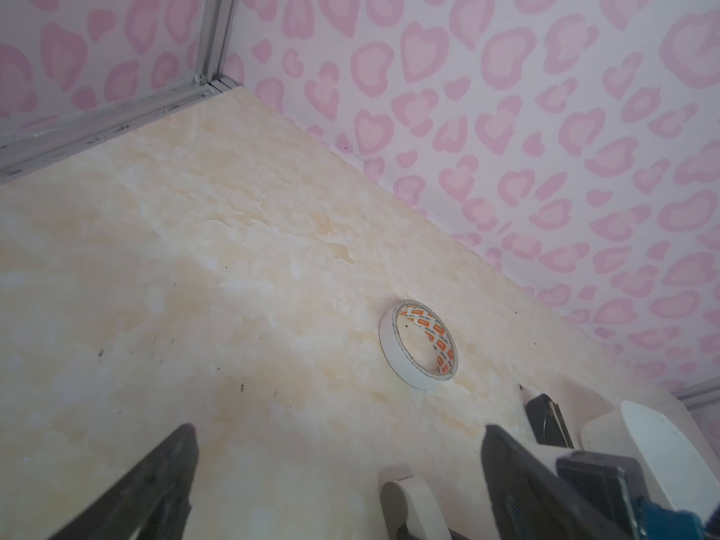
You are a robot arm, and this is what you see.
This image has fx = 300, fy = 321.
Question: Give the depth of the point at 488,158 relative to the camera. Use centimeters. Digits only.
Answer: 54.1

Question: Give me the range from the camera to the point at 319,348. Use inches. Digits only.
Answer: 11.2

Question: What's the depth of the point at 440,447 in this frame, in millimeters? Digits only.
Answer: 296

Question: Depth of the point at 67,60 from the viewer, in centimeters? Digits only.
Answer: 29.8

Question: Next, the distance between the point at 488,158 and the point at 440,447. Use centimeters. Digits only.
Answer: 44.3

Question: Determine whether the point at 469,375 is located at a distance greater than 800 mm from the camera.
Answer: No.

